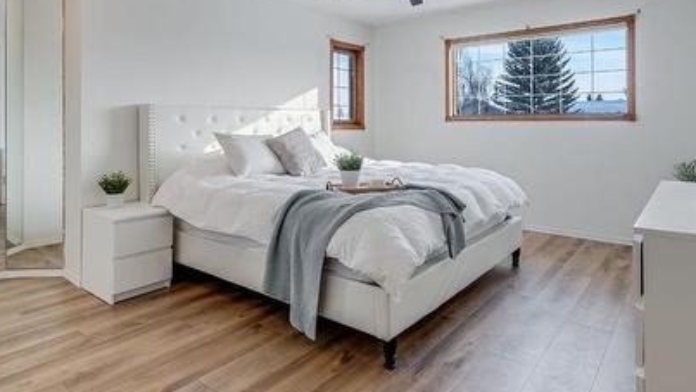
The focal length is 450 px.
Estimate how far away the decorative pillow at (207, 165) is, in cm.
355.2
